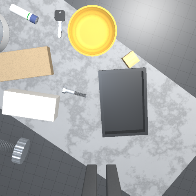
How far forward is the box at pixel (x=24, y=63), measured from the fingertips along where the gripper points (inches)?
Approx. 10.3 in.
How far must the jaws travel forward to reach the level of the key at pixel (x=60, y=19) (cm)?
Approx. 31.5 cm.
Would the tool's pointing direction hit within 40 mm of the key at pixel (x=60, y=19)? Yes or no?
No.
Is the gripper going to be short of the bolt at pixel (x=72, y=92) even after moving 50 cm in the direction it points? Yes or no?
No.
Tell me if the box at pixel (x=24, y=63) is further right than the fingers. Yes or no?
No.
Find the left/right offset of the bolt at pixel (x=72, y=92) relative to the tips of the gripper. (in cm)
Left 5.0 cm.
